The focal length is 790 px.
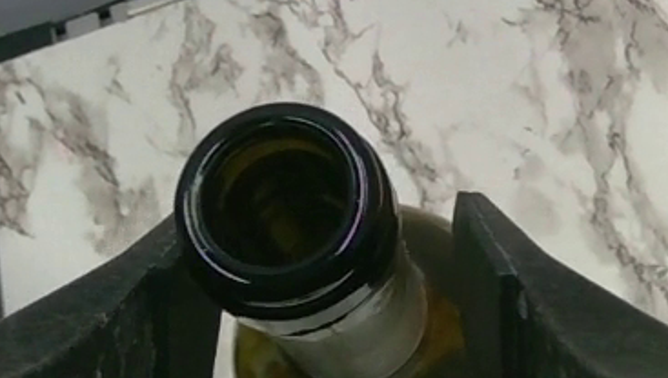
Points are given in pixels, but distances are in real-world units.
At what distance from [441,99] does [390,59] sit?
0.125 feet

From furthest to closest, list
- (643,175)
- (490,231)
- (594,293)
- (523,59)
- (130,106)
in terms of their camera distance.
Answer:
(130,106), (523,59), (643,175), (490,231), (594,293)

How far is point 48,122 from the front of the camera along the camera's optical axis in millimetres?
459

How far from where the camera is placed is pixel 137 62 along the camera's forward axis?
1.519 feet

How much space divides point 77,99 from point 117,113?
1.11 inches

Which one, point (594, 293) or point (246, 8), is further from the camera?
point (246, 8)

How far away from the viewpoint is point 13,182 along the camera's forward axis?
44.8cm

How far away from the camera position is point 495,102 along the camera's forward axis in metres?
0.42

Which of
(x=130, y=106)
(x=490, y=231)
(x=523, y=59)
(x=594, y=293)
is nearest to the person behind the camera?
(x=594, y=293)

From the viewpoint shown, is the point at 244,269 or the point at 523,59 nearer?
the point at 244,269

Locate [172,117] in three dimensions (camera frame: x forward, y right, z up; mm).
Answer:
(446, -90, 41)

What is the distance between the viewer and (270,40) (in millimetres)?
454

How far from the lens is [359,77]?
0.43 metres

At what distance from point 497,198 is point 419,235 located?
0.729 ft

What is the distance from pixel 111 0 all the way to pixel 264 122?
0.44 meters

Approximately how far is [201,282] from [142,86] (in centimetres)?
37.3

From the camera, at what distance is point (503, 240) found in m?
0.12

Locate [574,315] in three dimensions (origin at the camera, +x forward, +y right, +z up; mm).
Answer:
(88, 27, -14)

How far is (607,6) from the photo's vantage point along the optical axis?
1.396 ft

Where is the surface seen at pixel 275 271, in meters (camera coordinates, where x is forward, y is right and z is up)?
(0.100, -0.007, -0.010)

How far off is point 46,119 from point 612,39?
32.2cm

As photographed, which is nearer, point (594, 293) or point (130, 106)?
point (594, 293)

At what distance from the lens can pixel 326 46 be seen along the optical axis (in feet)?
1.46
